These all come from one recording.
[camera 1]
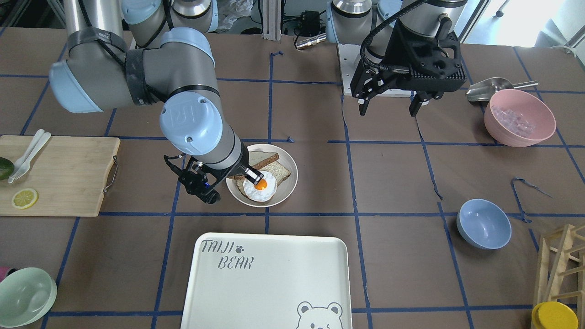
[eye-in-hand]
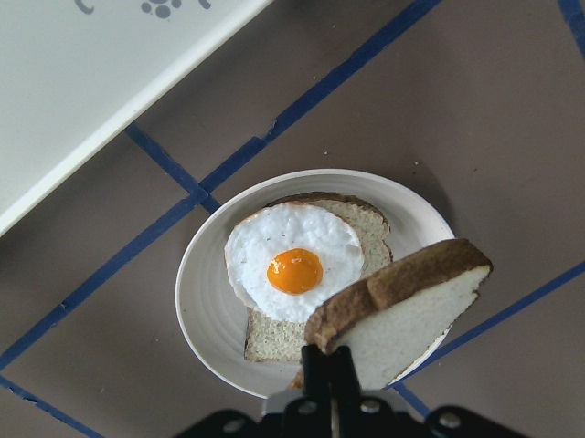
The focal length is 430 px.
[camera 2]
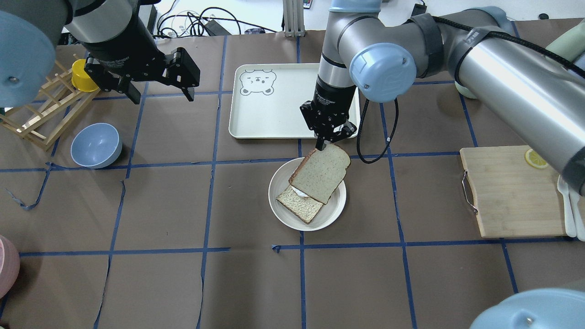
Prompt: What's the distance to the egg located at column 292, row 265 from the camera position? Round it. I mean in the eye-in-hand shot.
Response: about 27 cm

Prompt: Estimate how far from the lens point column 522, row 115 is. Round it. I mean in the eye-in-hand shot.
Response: about 27 cm

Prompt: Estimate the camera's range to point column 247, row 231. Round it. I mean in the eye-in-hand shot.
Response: about 27 cm

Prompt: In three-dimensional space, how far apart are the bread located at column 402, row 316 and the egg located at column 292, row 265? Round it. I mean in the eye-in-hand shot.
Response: about 11 cm

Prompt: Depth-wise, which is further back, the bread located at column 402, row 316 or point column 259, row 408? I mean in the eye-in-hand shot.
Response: point column 259, row 408

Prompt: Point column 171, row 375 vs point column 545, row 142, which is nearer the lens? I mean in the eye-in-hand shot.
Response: point column 545, row 142

